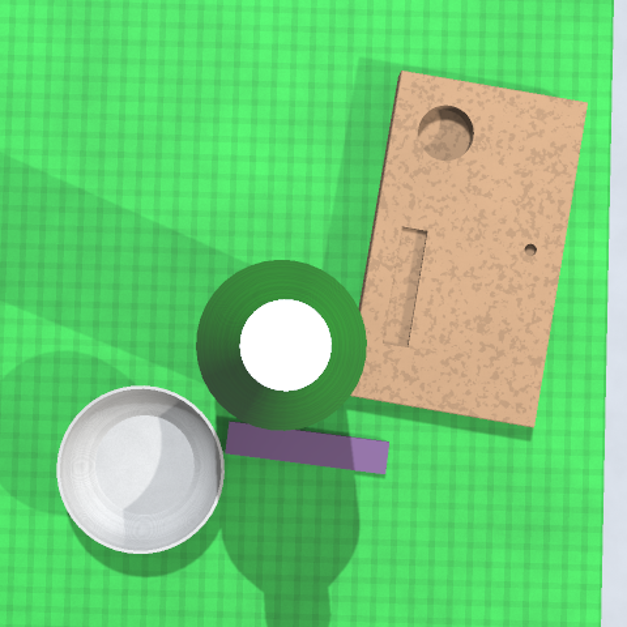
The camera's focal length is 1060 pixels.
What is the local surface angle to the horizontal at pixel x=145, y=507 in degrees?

1

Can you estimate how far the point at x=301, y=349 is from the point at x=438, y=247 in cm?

22

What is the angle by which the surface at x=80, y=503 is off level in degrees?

56

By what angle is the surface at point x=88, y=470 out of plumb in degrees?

45

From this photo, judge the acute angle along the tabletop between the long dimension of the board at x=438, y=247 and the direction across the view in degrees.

80

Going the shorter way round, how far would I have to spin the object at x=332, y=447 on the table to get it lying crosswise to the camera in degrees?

7

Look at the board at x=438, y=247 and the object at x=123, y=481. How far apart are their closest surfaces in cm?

7

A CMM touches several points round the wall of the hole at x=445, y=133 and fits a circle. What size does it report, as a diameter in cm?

3

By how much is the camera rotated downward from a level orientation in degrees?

87

